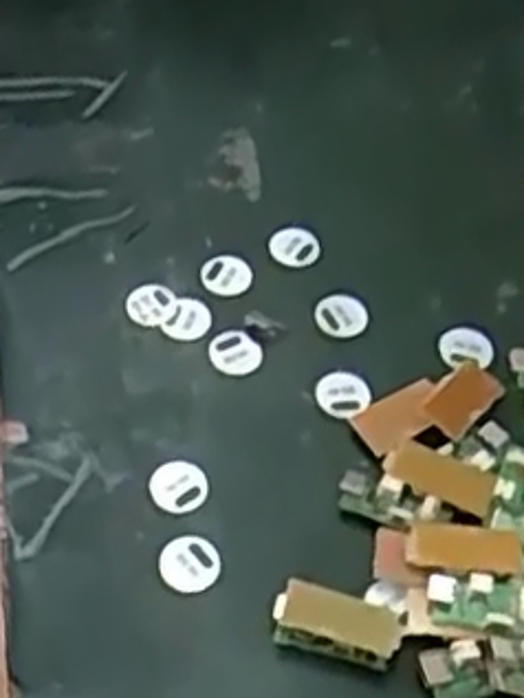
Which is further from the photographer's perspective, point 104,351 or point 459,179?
point 459,179

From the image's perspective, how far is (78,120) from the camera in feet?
1.576

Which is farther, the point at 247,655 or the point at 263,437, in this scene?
the point at 263,437

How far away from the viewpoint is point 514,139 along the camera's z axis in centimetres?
48.8

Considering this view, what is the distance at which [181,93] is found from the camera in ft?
1.625

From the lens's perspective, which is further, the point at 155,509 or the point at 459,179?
the point at 459,179

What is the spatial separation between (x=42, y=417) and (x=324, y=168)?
151mm

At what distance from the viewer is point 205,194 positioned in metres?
0.461

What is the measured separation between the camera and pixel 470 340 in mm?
428

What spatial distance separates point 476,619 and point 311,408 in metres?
0.085

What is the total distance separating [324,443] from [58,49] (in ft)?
0.705

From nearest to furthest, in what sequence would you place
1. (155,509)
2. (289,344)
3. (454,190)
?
(155,509), (289,344), (454,190)

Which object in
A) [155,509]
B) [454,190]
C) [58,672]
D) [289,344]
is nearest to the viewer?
[58,672]

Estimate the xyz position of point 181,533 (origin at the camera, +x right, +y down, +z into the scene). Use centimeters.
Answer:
(-2.4, 5.4, 36.9)

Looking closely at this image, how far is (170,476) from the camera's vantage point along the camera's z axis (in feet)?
1.244

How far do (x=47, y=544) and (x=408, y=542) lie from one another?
103mm

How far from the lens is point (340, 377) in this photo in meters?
0.409

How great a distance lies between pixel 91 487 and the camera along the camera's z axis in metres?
0.377

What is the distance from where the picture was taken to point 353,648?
345mm

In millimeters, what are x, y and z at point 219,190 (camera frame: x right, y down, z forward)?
(-16, -59, 463)

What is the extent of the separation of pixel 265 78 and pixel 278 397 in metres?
0.160

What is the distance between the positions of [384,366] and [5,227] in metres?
0.142

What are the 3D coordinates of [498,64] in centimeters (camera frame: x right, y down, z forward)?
(9.7, -11.8, 52.2)
